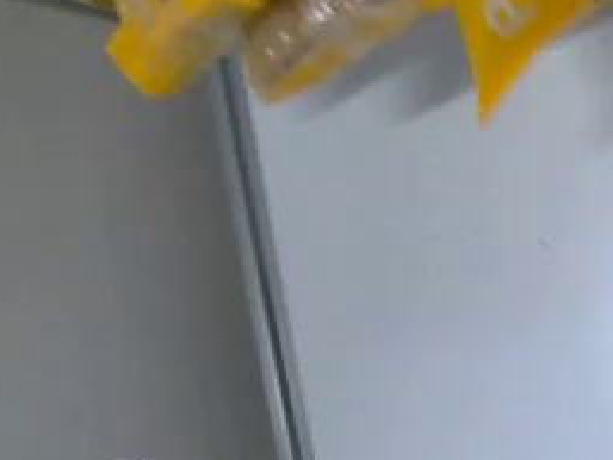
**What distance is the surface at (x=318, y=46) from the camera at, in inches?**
That's 13.2 in.

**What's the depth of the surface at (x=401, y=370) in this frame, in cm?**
The depth is 41.6 cm.

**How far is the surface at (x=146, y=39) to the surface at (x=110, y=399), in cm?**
Straight line: 19.2 cm.

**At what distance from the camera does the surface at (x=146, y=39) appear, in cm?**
The camera is 36.3 cm from the surface at (x=146, y=39).

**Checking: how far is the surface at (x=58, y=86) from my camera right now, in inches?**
Close to 20.2 in.

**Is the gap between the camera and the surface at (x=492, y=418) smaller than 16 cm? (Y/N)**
N.

